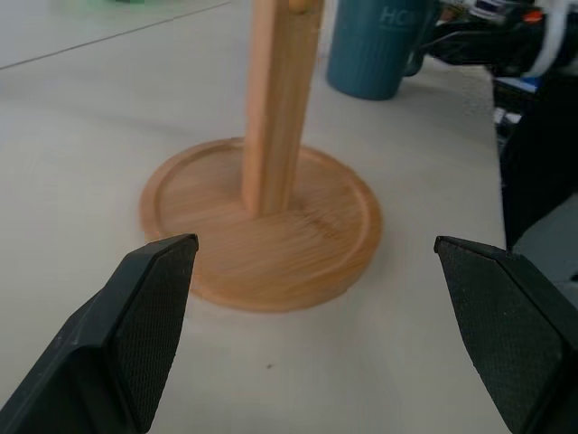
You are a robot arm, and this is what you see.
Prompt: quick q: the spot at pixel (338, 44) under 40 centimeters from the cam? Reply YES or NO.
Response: YES.

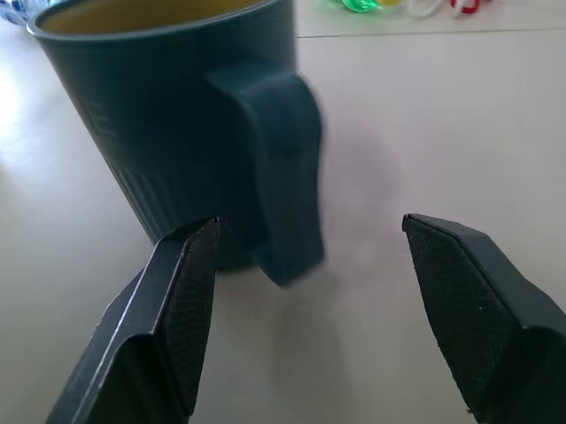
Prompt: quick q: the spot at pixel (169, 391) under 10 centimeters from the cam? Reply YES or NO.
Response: YES.

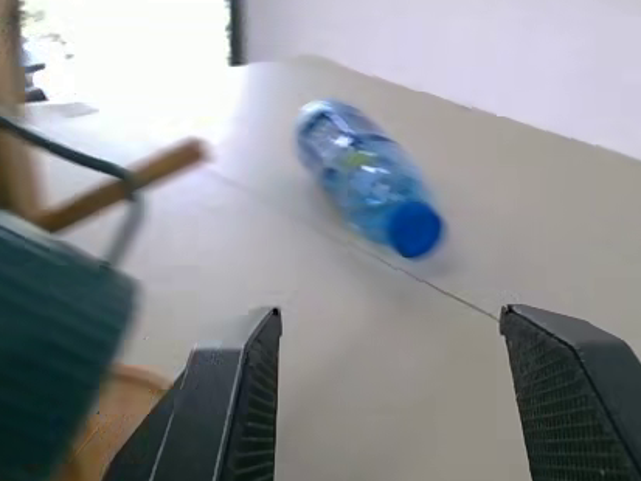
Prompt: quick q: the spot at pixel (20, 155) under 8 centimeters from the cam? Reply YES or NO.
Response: NO.

